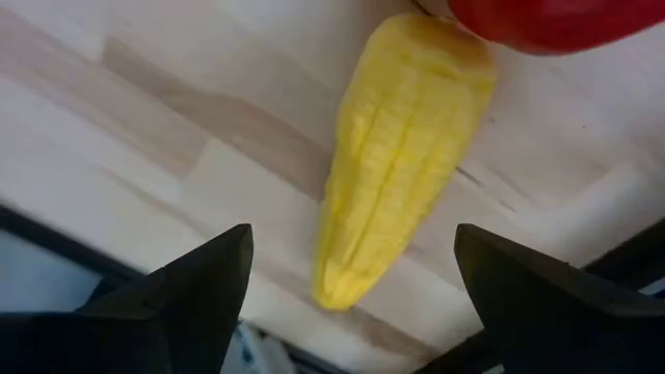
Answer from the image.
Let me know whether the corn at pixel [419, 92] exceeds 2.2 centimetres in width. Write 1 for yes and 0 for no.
1
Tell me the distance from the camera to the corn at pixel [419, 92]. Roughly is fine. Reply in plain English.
The photo places the corn at pixel [419, 92] at a depth of 9 centimetres.
